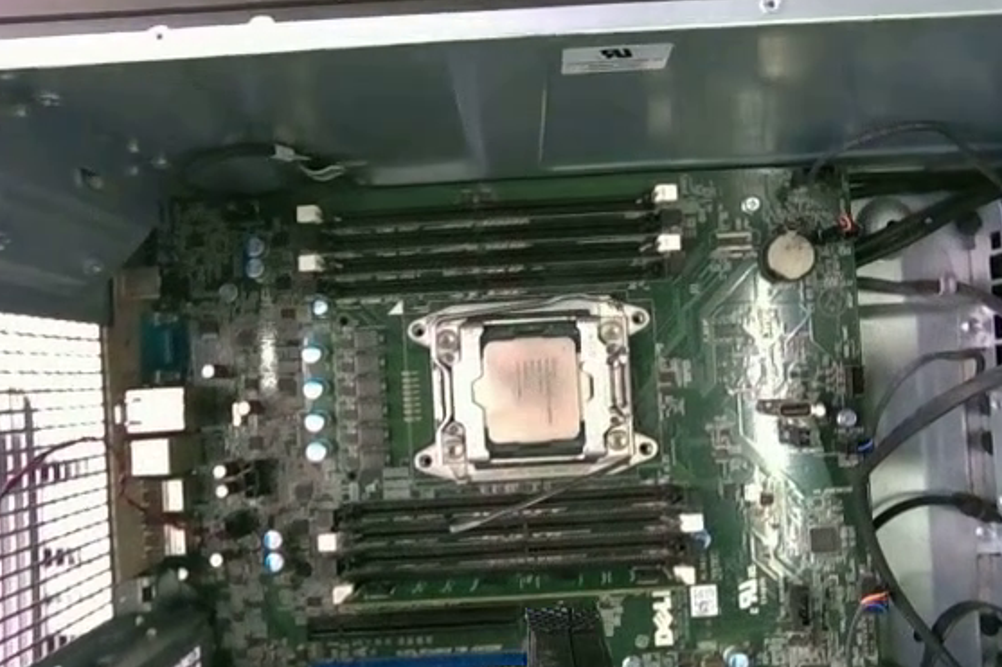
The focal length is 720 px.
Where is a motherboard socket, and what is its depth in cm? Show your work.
Pixel: (434, 333)
Edge pixels: (432, 395), (629, 384)
Size in the image = sqrt((629 - 432)^2 + (395 - 384)^2) = 197 px
Physical size ≈ 8.3 cm
Depth = focal length * physical size / size in the image = 720 * 8.3 / 197 = 30.3 cm
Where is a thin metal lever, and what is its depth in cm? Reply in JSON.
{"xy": [547, 497], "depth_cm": 30.2}
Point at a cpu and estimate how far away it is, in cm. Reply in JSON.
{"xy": [529, 387], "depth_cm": 29.8}
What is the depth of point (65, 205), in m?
0.211
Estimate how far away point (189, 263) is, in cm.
30.7
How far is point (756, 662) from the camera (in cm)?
30.4
